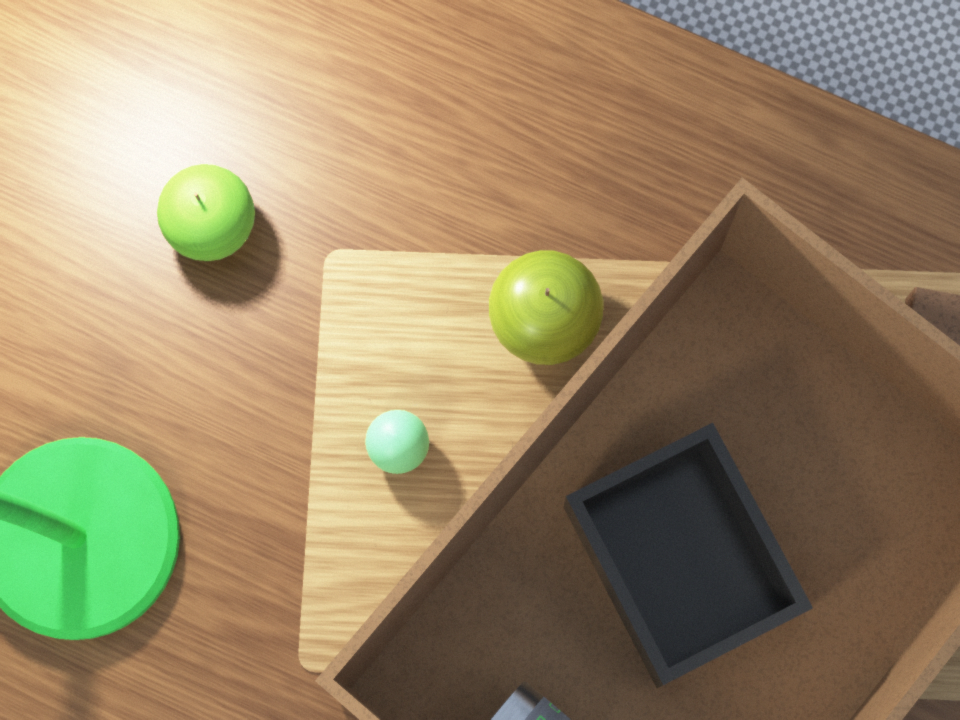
Need depth of the tray at pixel (685, 555) from the camera. [inches] Tell me briefly. -> Maybe 43.8 inches.
What's the straight distance from the tray at pixel (685, 555) over to the ball at pixel (397, 441) (inches)? Tell me briefly. -> About 7.6 inches apart.
What's the depth to the point at (330, 110) (inches)? Tell me briefly. -> Its depth is about 46.8 inches.
